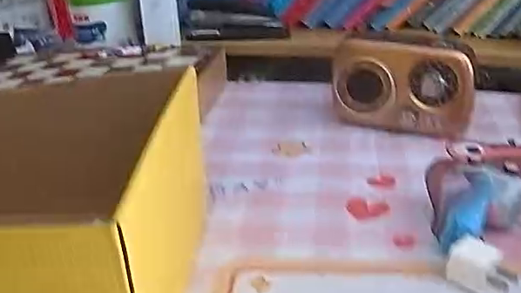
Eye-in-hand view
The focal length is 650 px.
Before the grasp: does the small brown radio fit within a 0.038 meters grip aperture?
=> no
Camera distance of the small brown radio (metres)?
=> 0.586 meters or so.
